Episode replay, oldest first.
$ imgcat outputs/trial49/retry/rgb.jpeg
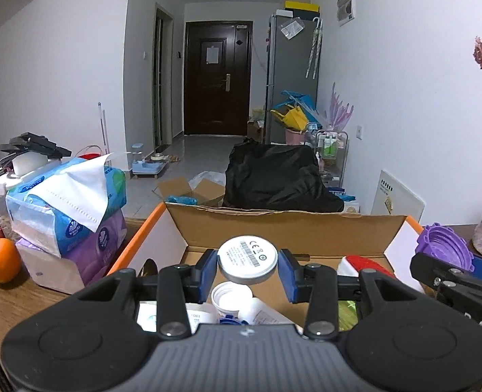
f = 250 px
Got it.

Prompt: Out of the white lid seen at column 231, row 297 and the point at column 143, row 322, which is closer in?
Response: It looks like the point at column 143, row 322 is nearer.

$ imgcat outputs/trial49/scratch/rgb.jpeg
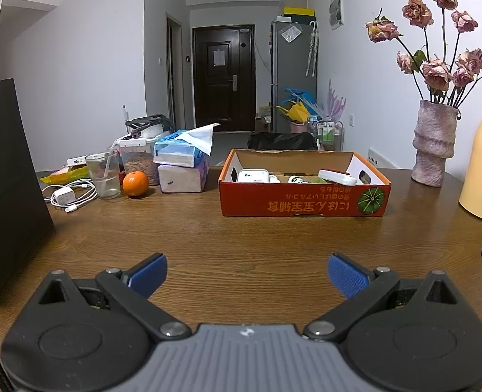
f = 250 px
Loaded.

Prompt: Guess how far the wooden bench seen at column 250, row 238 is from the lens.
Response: 41.1 cm.

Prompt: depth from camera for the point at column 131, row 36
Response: Looks like 219.7 cm.

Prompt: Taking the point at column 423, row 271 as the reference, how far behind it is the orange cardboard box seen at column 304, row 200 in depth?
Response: 14.8 cm farther.

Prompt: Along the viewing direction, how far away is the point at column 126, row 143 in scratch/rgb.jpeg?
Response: The camera is 56.8 cm from the point at column 126, row 143 in scratch/rgb.jpeg.

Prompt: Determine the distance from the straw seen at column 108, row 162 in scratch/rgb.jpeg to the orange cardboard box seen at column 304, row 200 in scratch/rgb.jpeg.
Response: roughly 44.7 cm

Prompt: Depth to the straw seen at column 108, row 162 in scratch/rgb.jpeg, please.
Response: The camera is 54.1 cm from the straw seen at column 108, row 162 in scratch/rgb.jpeg.

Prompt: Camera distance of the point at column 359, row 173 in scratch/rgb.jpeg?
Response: About 56.6 cm from the camera.

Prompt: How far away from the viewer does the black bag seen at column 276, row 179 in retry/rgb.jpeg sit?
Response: Its depth is about 132.6 cm.

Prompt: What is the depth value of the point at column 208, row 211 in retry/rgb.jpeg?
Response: Around 30.5 cm.

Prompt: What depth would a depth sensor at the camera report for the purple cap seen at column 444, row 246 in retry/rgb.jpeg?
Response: Maybe 14.8 cm.

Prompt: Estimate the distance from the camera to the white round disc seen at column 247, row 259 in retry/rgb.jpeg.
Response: It's roughly 14.4 cm from the lens.

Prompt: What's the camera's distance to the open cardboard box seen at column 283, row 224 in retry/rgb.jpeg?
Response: Maybe 30.6 cm.

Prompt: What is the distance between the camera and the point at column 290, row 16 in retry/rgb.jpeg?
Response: It's about 219.7 cm away.

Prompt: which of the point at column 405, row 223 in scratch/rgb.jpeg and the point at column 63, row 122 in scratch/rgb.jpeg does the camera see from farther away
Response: The point at column 63, row 122 in scratch/rgb.jpeg is further.

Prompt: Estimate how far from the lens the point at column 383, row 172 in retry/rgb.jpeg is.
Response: I'd say 119.8 cm.

